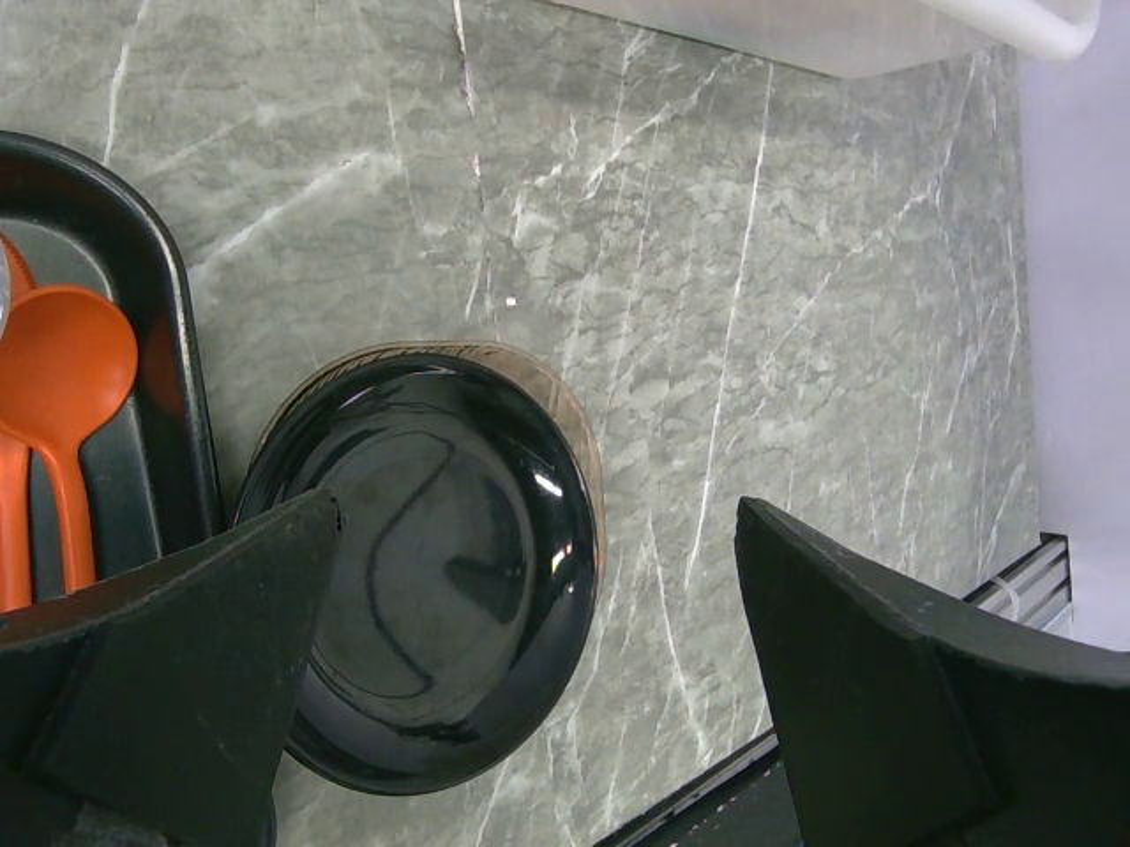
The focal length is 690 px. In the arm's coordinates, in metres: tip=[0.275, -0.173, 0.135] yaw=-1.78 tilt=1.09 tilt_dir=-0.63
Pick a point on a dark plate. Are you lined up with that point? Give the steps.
Dark plate: at (456, 609)
Where the gripper would land if lowered vertically: (344, 491)
Error right in the image ≈ 0.046 m
Error up in the image ≈ -0.045 m
Image right, in the arm's axes = (cos(yaw), sin(yaw)) = (cos(-1.78), sin(-1.78)) = (-0.208, -0.978)
Image up, in the arm's axes = (-sin(yaw), cos(yaw)) = (0.978, -0.208)
Move = error right × image right + error up × image up = 0.046 × (-0.208, -0.978) + (-0.045) × (0.978, -0.208) = (-0.054, -0.036) m
New position = tip + move = (0.275, -0.173) + (-0.054, -0.036) = (0.221, -0.209) m
Distance to move = √((-0.054)² + (-0.036)²) = 0.065 m
Lined up (within 0.02 m)? 0.065 ≥ 0.02, so no
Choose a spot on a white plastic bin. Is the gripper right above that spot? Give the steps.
White plastic bin: at (850, 39)
Where the gripper would land if lowered vertically: (344, 491)
Error right in the image ≈ 0.243 m
Error up in the image ≈ 0.237 m
Image right, in the arm's axes = (cos(yaw), sin(yaw)) = (cos(-1.78), sin(-1.78)) = (-0.208, -0.978)
Image up, in the arm's axes = (-sin(yaw), cos(yaw)) = (0.978, -0.208)
Move = error right × image right + error up × image up = 0.243 × (-0.208, -0.978) + 0.237 × (0.978, -0.208) = (0.181, -0.287) m
New position = tip + move = (0.275, -0.173) + (0.181, -0.287) = (0.456, -0.460) m
Distance to move = √(0.181² + (-0.287)²) = 0.339 m
Lined up (within 0.02 m)? 0.339 ≥ 0.02, so no
